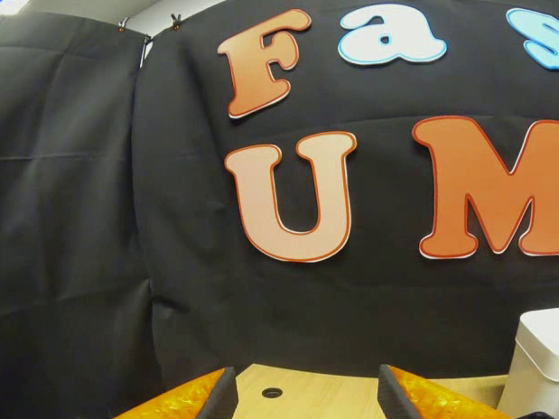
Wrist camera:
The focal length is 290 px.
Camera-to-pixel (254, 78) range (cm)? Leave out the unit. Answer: 62.5
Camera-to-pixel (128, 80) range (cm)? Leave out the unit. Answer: 71.7
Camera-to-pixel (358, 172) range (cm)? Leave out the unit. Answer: 52.8
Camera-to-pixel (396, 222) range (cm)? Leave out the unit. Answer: 50.0
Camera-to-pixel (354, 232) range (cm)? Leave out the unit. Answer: 53.6
